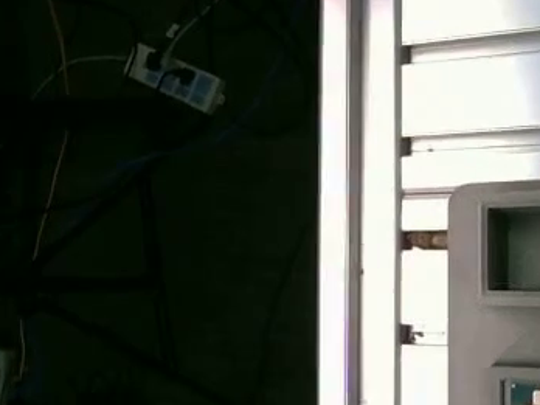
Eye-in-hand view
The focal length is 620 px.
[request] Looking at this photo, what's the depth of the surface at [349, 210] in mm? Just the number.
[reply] 226
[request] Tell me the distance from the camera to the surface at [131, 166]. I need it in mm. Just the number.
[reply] 1125
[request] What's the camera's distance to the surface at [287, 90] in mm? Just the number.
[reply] 1007
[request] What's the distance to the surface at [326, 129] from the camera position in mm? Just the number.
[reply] 224
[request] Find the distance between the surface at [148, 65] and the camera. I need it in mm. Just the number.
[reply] 1120
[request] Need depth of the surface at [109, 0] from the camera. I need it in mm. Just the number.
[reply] 1176
